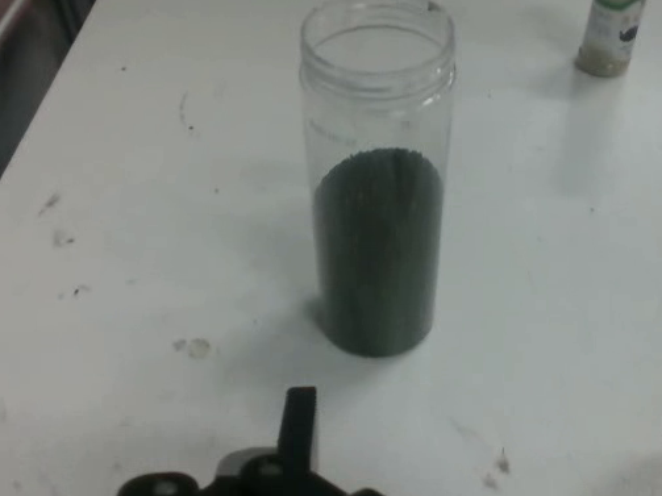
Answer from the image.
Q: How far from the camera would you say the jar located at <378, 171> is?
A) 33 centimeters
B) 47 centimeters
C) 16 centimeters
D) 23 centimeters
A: A)
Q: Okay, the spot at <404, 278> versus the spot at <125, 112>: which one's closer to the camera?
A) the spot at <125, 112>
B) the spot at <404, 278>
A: B)
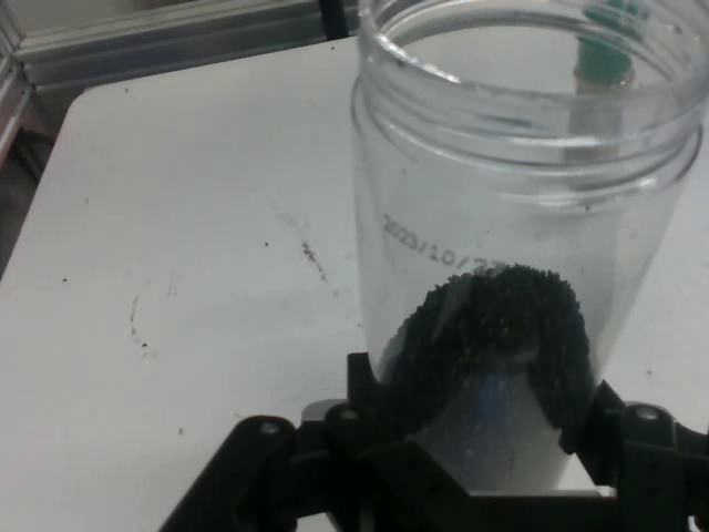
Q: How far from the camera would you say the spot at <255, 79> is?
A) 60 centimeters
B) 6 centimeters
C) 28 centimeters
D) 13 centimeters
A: A)
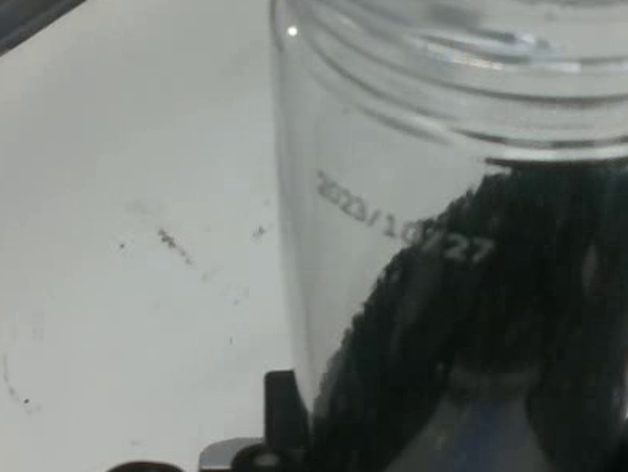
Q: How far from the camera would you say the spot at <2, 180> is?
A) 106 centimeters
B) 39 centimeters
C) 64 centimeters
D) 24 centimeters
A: C)
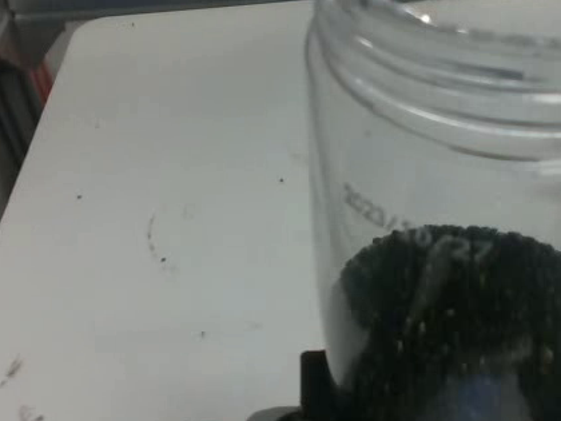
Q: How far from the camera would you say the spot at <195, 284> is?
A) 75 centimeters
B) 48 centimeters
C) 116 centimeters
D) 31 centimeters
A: B)
